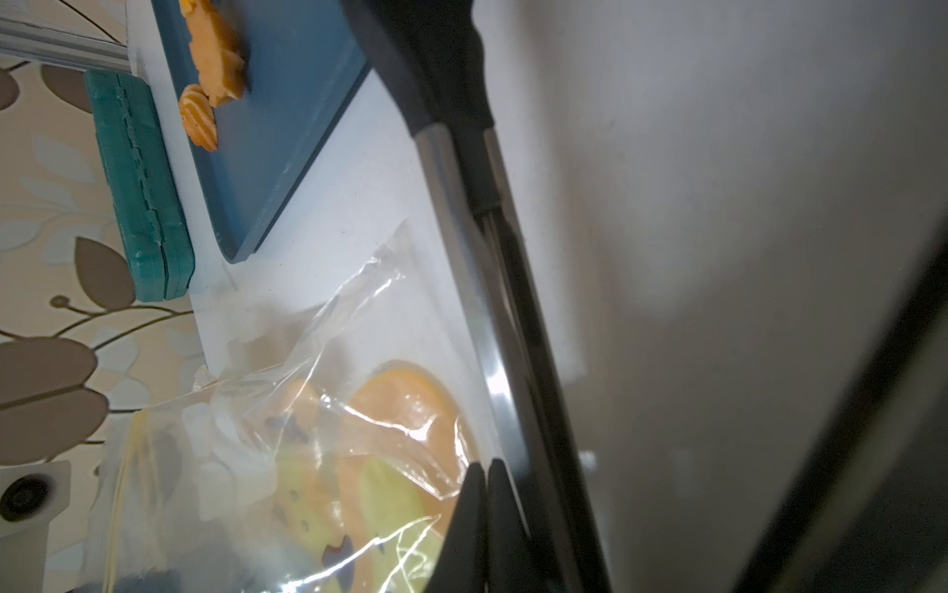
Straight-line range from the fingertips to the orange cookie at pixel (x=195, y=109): 28.8 cm.
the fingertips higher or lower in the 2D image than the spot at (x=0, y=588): Higher.
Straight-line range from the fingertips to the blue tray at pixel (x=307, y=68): 15.9 cm.
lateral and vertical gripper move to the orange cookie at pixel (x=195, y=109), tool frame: Left 19.7 cm, then up 9.0 cm.
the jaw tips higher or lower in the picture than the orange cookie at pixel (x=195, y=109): Lower.
